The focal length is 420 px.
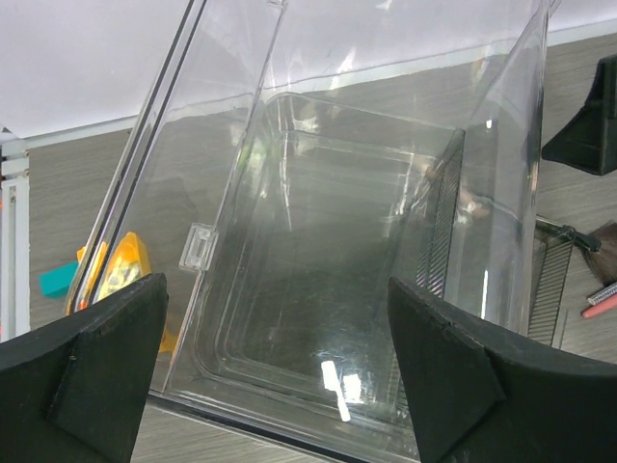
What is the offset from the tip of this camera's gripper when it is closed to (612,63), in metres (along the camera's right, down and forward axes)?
(0.256, -0.154, 0.200)

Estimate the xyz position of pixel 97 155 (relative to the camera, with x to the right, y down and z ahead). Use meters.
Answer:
(-0.273, -0.098, 0.522)

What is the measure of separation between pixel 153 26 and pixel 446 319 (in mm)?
458

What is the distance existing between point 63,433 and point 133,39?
18.33 inches

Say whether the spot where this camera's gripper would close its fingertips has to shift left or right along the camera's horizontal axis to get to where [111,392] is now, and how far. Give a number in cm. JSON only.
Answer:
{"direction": "left", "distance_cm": 3.7}

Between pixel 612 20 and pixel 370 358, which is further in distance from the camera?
pixel 612 20

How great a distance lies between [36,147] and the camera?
1.728 ft

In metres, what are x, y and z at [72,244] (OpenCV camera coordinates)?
(-0.285, 0.016, 0.484)

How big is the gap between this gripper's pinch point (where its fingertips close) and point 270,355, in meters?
0.32

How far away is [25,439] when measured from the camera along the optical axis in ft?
0.22

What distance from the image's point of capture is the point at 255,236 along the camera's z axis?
48.1 cm

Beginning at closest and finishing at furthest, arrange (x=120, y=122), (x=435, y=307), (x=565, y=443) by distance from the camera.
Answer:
(x=565, y=443) < (x=435, y=307) < (x=120, y=122)

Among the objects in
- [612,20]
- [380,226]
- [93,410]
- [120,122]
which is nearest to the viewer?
[93,410]

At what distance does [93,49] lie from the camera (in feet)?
1.45

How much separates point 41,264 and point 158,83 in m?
0.41

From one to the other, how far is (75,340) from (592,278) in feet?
1.77

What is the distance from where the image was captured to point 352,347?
17.84 inches

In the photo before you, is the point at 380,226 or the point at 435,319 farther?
the point at 380,226

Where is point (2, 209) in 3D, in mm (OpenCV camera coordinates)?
(-398, -28, 514)

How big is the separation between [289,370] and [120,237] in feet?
1.04

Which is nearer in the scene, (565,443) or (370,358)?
(565,443)

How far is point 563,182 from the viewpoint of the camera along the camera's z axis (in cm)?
51.7

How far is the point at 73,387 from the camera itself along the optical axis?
8.1 centimetres

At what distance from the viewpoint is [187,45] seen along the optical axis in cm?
18.5

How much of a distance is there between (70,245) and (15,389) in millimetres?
484

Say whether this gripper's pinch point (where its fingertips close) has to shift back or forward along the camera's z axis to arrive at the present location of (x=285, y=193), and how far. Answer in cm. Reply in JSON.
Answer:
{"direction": "forward", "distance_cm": 35.1}

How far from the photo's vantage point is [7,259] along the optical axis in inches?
19.08
